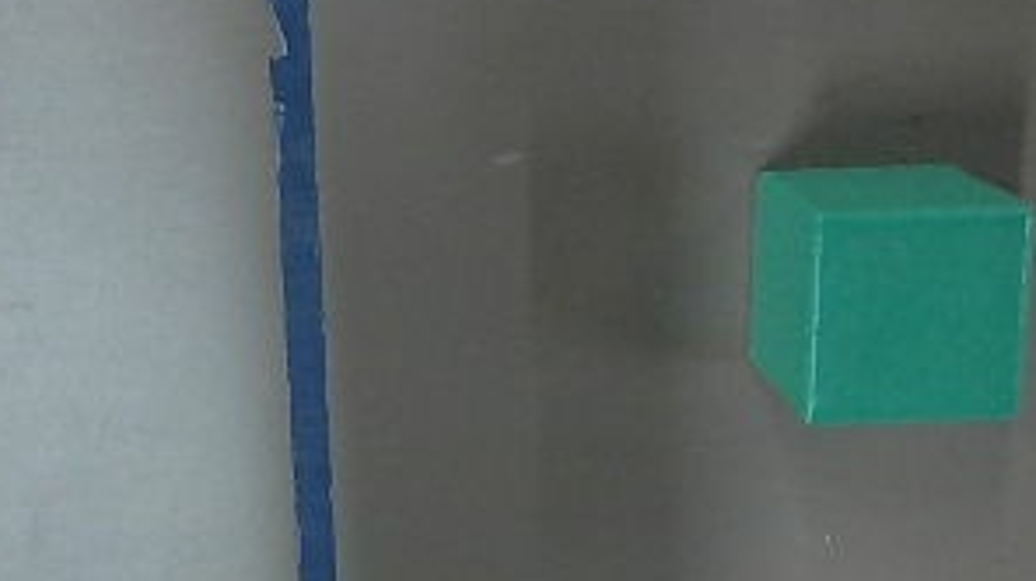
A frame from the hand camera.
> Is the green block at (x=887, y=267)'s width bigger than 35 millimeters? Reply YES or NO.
YES
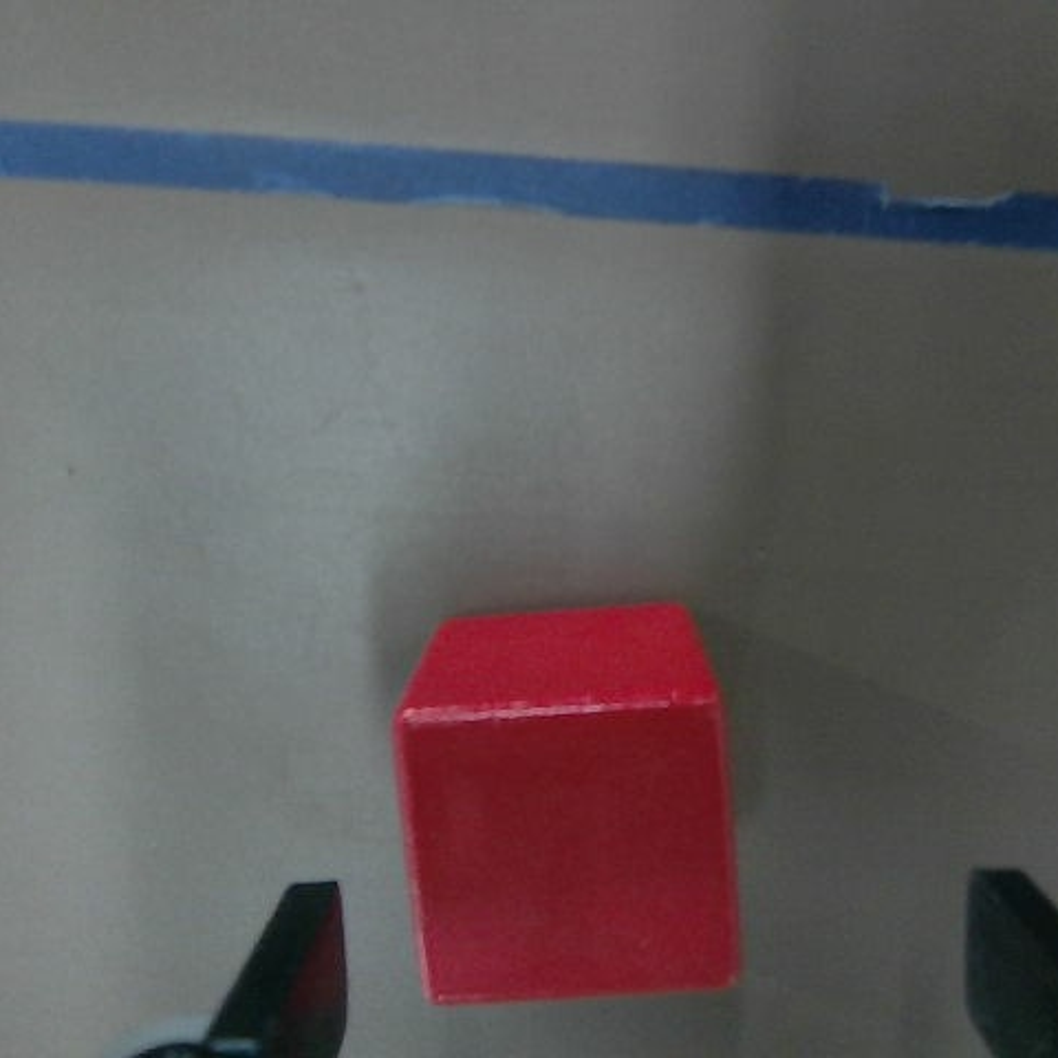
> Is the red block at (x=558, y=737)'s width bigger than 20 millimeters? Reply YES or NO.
YES
